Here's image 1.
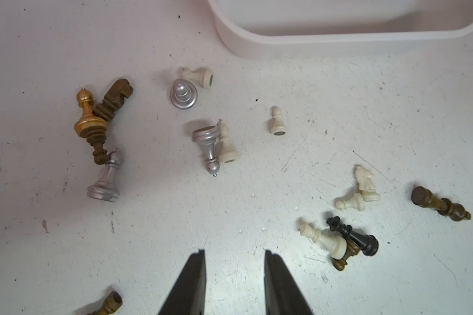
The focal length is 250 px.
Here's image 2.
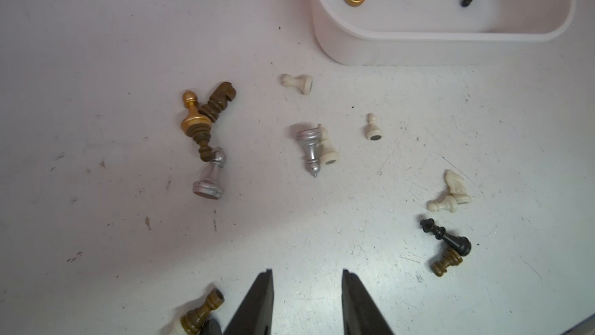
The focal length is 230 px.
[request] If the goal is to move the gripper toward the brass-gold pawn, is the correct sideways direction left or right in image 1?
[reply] Left
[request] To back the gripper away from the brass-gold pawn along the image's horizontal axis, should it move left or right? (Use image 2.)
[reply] Left
